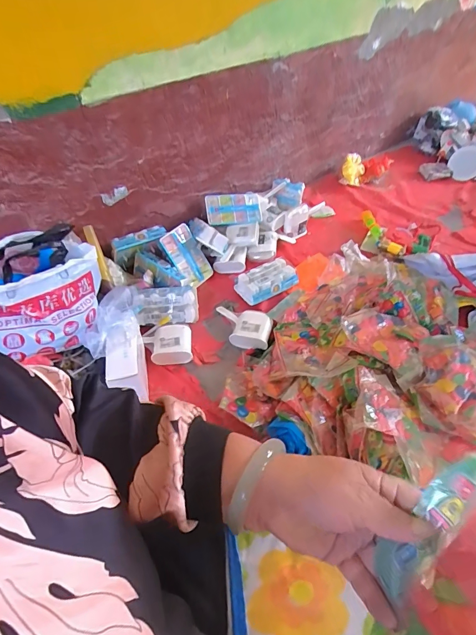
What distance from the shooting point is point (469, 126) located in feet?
5.542

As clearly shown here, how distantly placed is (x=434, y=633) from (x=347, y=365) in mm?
668

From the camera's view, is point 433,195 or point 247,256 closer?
point 247,256

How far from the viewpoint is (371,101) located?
4.886 feet

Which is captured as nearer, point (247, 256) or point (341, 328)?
point (341, 328)

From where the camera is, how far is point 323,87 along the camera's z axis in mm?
1271

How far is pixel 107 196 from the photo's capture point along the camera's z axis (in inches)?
40.56

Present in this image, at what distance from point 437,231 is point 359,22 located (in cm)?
74.9

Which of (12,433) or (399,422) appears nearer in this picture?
(12,433)

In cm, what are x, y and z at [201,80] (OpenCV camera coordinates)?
(-9.6, -61.4, 93.9)

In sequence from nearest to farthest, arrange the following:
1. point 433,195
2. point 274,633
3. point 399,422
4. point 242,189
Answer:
1. point 274,633
2. point 399,422
3. point 242,189
4. point 433,195

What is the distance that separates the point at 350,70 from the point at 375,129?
1.241 feet

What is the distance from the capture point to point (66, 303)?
0.773 metres

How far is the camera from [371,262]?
118.6 cm

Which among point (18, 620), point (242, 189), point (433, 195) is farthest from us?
point (433, 195)

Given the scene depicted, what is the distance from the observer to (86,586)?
184 millimetres

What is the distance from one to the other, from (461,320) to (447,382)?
1.128 feet

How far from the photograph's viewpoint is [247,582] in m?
0.309

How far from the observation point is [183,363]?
38.31 inches

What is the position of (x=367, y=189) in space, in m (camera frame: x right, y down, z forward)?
(0.545, -0.538, 1.523)

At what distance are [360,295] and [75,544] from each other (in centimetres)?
101.4

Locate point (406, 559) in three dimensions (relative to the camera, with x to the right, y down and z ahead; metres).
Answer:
(0.117, 0.169, 0.252)

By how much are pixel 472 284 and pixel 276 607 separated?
107.1 cm
